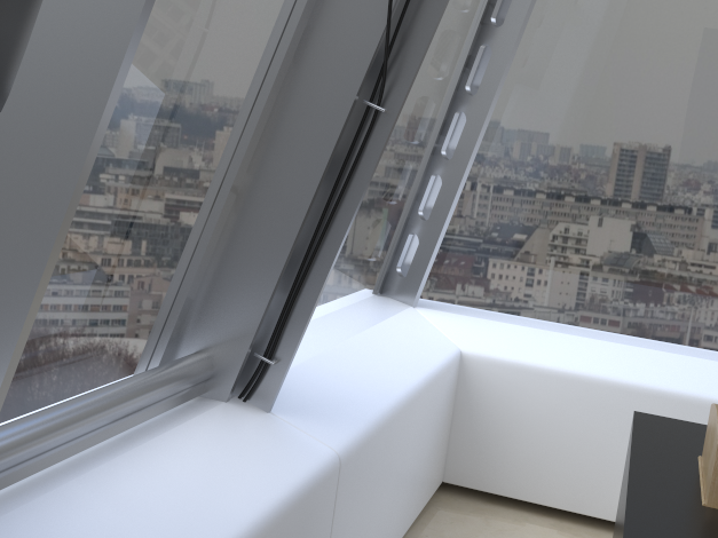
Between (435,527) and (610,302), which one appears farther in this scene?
(610,302)

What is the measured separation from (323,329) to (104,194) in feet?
6.18

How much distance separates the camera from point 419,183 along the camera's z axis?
14.9ft

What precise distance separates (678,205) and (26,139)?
351 cm

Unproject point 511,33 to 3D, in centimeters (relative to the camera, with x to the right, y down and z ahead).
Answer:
(61, -95, 409)

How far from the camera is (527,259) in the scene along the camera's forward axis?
182 inches

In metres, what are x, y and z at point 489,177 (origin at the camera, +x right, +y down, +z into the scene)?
(0.58, -0.41, 4.54)

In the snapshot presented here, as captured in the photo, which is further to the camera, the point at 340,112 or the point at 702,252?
the point at 702,252

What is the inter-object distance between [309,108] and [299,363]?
3.21ft

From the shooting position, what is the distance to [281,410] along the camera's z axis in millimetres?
2756

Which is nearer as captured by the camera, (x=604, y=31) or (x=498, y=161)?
(x=604, y=31)

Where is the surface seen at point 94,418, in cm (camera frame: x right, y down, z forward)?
(-54, 31, 208)

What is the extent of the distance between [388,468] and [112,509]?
4.80ft

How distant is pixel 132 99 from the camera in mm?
1932

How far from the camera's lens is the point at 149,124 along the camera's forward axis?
204 cm

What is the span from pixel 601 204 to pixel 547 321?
2.03 feet

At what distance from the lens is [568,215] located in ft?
14.7

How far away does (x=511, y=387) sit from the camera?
13.9 ft

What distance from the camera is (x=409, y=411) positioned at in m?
3.42

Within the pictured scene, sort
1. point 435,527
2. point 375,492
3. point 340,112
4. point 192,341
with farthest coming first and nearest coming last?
point 435,527
point 375,492
point 192,341
point 340,112

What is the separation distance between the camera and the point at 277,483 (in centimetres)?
233

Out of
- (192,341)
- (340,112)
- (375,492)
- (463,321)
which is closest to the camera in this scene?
(340,112)

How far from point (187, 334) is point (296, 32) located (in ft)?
2.71
